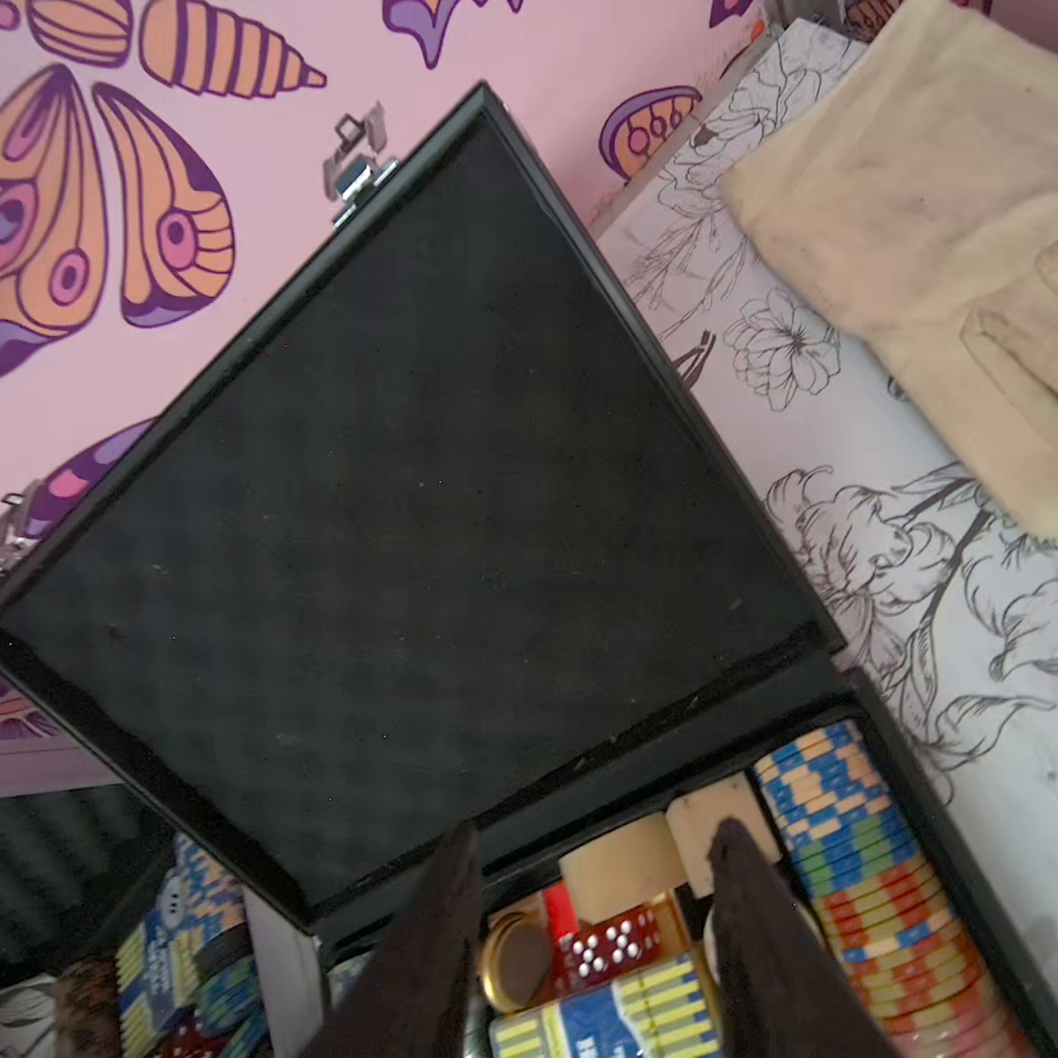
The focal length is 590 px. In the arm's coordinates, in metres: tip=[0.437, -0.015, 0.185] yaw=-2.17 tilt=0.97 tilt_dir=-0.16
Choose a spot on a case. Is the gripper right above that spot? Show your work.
Case: pixel (423, 585)
Spot straight below the gripper: (799, 819)
Offset right in the picture ≈ -0.116 m
Offset up in the picture ≈ 0.074 m
Picture right, in the arm's axes = (cos(yaw), sin(yaw)) = (cos(-2.17), sin(-2.17)) = (-0.564, -0.826)
Picture up, in the arm's axes = (-sin(yaw), cos(yaw)) = (0.826, -0.564)
Move = offset right × picture right + offset up × picture up = -0.116 × (-0.564, -0.826) + 0.074 × (0.826, -0.564) = (0.127, 0.054) m
New position = tip + move = (0.437, -0.015) + (0.127, 0.054) = (0.564, 0.039) m
Length of the move = √(0.127² + 0.054²) = 0.138 m
Lined up (within 0.02 m)? 0.138 ≥ 0.02, so no
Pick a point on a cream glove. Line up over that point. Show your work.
Cream glove: pixel (993, 214)
Spot straight below the gripper: (799, 819)
Offset right in the picture ≈ 0.098 m
Offset up in the picture ≈ 0.211 m
Picture right, in the arm's axes = (cos(yaw), sin(yaw)) = (cos(-2.17), sin(-2.17)) = (-0.564, -0.826)
Picture up, in the arm's axes = (-sin(yaw), cos(yaw)) = (0.826, -0.564)
Move = offset right × picture right + offset up × picture up = 0.098 × (-0.564, -0.826) + 0.211 × (0.826, -0.564) = (0.119, -0.200) m
New position = tip + move = (0.437, -0.015) + (0.119, -0.200) = (0.556, -0.215) m
Length of the move = √(0.119² + (-0.200)²) = 0.233 m
Lined up to begin with (within 0.02 m)? 0.233 ≥ 0.02, so no
